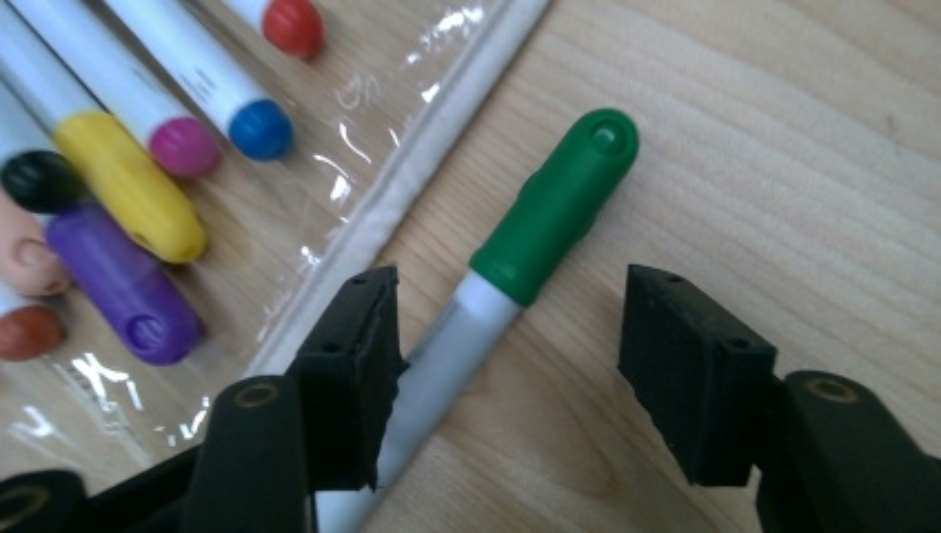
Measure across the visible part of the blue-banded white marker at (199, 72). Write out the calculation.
Physical size ≈ 1.3 cm
Edge pixels: (185, 87), (222, 50)
Apparent size = √((222 - 185)² + (87 - 50)²) = 52 px
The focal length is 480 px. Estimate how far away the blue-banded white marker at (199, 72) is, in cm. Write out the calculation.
Depth = focal length · physical size / apparent size = 480 · 1.3 / 52 = 12.0 cm
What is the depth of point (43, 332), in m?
0.126
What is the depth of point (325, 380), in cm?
6.5
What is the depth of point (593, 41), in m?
0.121
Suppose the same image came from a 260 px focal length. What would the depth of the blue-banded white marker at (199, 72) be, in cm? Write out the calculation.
Depth = focal length · physical size / apparent size = 260 · 1.3 / 52 = 6.5 cm
